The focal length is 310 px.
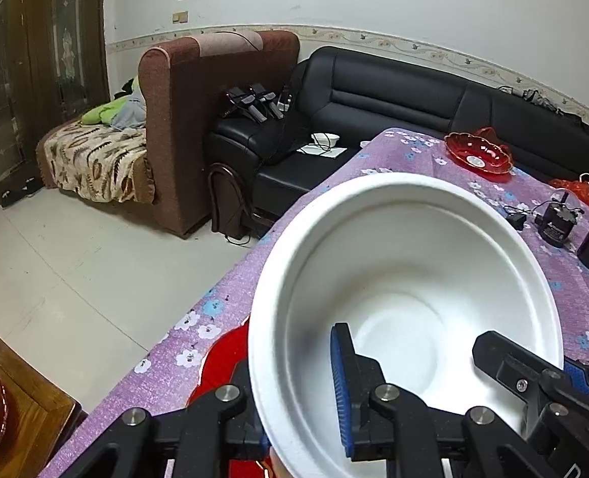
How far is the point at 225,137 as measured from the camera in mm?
1242

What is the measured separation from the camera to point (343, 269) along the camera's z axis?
0.404 feet

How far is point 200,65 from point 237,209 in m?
0.668

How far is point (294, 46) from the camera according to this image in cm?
157.2

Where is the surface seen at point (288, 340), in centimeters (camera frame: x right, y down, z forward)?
(-0.2, 3.0, 9.0)

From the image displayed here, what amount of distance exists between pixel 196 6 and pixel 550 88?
234.8 cm

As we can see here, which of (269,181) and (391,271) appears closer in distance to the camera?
(391,271)

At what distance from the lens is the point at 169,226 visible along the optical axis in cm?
145.7

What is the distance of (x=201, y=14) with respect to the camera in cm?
175.2

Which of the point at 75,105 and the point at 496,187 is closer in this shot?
the point at 496,187

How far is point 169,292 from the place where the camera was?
4.046 feet

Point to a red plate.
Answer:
(1,421)

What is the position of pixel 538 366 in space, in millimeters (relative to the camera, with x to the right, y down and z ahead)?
(93, 48, 84)

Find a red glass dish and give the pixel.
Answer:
(479, 153)

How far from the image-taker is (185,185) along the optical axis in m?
1.326

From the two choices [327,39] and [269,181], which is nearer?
[269,181]

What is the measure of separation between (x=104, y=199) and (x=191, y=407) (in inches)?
71.50

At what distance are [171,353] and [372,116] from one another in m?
1.438

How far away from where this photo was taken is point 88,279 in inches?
49.15
